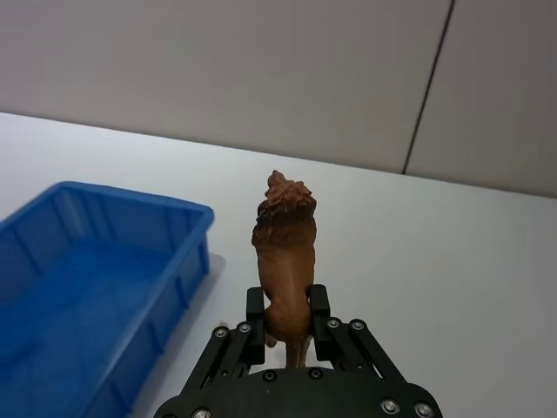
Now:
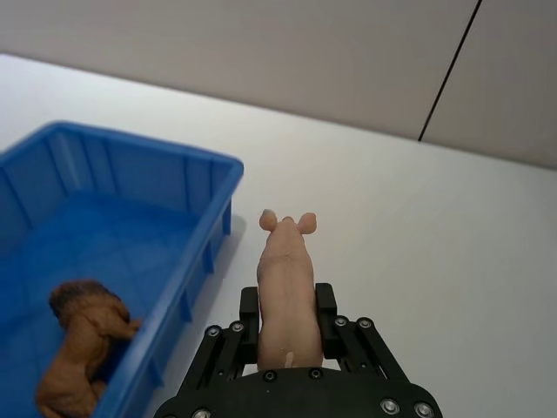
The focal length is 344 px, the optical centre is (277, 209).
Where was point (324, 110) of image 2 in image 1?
[309, 150]
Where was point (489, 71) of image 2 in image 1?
[457, 107]
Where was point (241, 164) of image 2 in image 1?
[211, 210]
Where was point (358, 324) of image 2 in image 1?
on the gripper
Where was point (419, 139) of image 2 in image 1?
[402, 172]
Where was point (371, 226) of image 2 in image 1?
[342, 260]
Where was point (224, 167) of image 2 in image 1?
[197, 214]
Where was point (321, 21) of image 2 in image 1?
[297, 73]
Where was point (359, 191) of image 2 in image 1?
[336, 226]
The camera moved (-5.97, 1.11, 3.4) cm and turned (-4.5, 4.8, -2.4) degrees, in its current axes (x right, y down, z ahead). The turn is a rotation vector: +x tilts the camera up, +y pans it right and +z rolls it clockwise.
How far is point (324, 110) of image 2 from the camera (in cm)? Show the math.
Match in image 1: (309, 150)
Lens distortion: small
Without the rotation = (309, 150) rotated by (4.5, -4.8, 2.4) degrees = (283, 123)
Shift in x = 283 − 324 = -41 px
Pixels from centre = 283 − 277 = 6 px
Depth = (focal length × move right − pixels from centre × move ahead) / shift = (344 × (-5.97) − 6 × 3.4) / (-41) = (-2053.68 − 20.4) / (-41) = -2074.08 / (-41) = 50.6 cm
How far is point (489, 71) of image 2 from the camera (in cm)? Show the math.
Match in image 1: (457, 107)
Lens distortion: small
Without the rotation = (457, 107) rotated by (4.5, -4.8, 2.4) degrees = (430, 89)
Shift in x = 430 − 489 = -59 px
Pixels from centre = 430 − 277 = 153 px
Depth = (focal length × move right − pixels from centre × move ahead) / shift = (344 × (-5.97) − 153 × 3.4) / (-59) = (-2053.68 − 520.2) / (-59) = -2573.88 / (-59) = 43.6 cm
